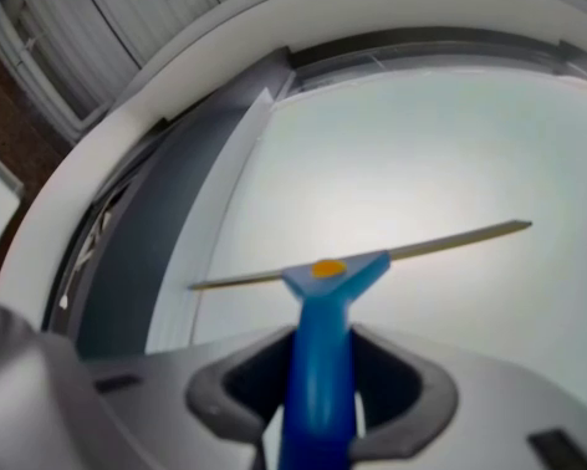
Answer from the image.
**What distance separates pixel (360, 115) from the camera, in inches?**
11.3 in

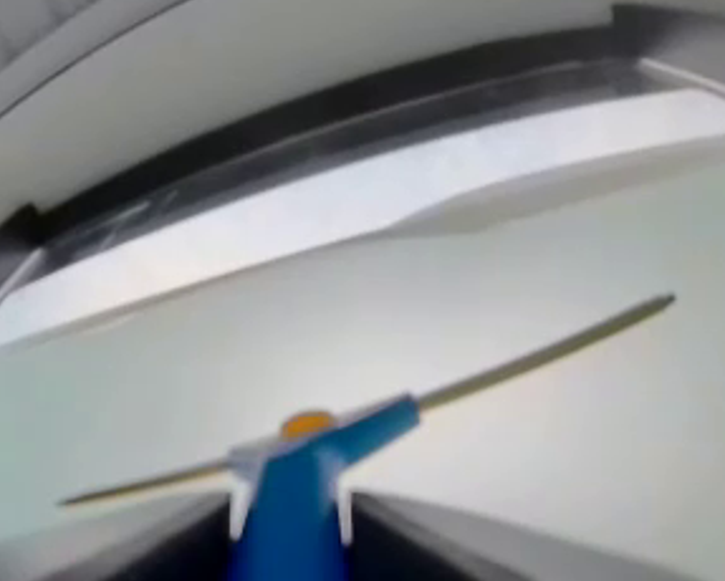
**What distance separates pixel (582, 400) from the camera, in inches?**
8.4 in

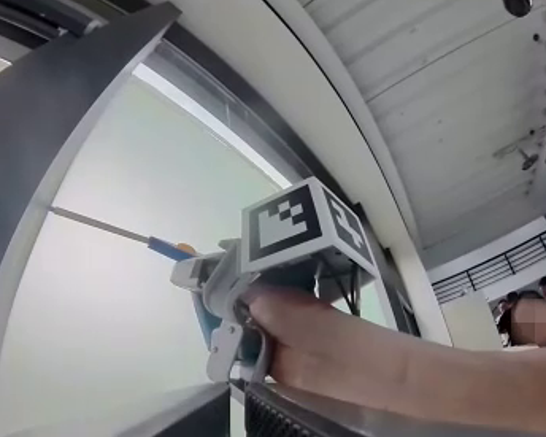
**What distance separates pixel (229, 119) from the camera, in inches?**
38.9 in

